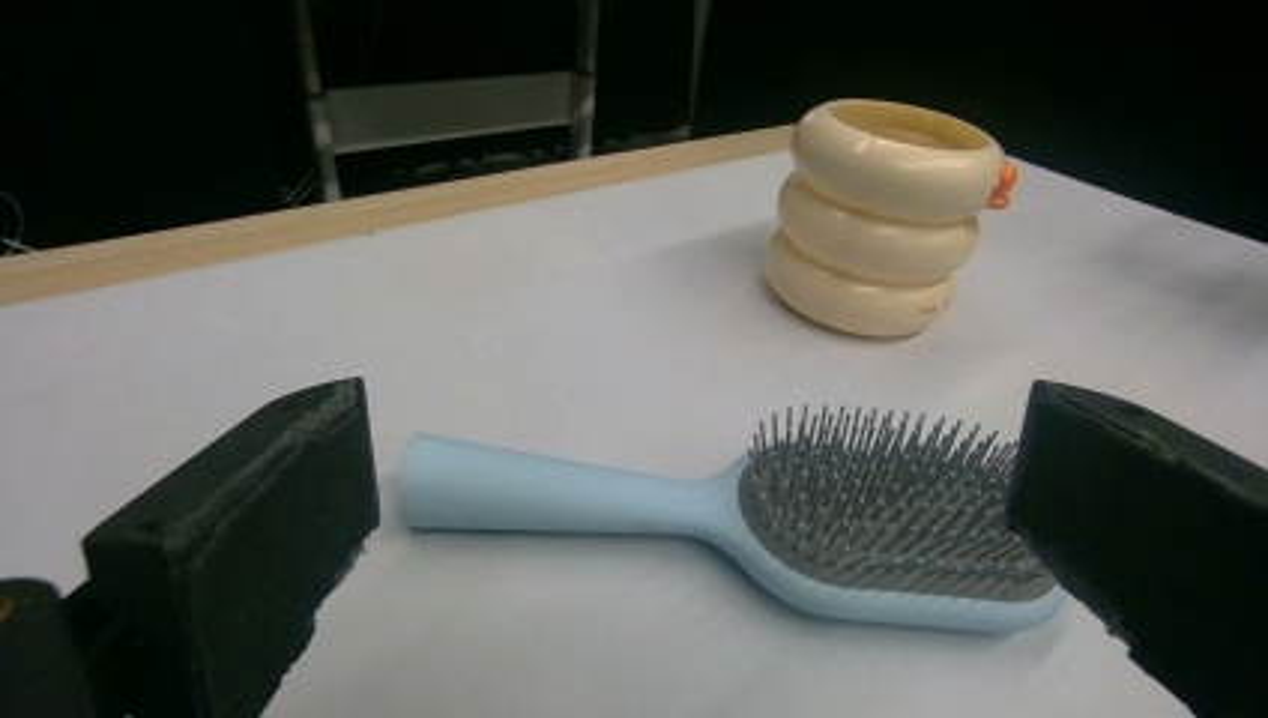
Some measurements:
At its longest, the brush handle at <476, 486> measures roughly 0.099 m.
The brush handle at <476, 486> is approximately 0.023 m in width.
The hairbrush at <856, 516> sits 0.206 m from the camera.
